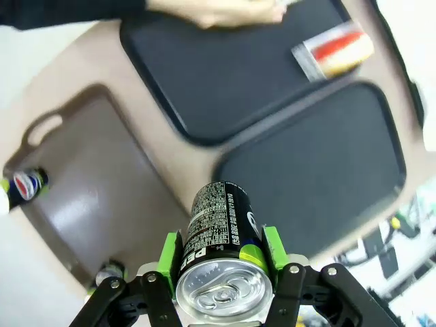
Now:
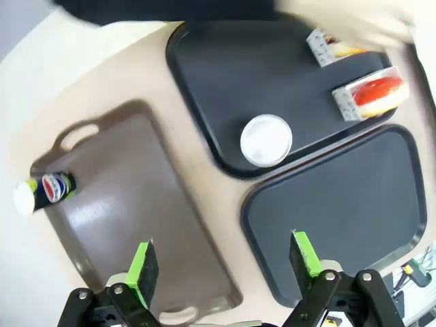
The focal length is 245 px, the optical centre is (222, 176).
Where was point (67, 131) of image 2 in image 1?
[32, 126]
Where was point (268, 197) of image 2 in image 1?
[238, 164]
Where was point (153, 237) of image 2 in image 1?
[130, 220]
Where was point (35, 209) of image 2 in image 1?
[11, 208]
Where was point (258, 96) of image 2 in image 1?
[216, 64]
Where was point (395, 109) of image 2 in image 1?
[361, 64]
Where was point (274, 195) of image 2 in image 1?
[244, 161]
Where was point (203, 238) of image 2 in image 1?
[179, 214]
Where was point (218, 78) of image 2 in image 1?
[174, 51]
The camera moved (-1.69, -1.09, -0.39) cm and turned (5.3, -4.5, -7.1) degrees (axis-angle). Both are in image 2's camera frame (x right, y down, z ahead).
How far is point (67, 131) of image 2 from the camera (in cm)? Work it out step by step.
Same point in image 1: (32, 126)
Lens distortion: too large to triangulate
Estimated depth ~ 33.4 cm
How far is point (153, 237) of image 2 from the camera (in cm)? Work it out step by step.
Same point in image 1: (130, 220)
Lens distortion: too large to triangulate
Estimated depth ~ 39.7 cm
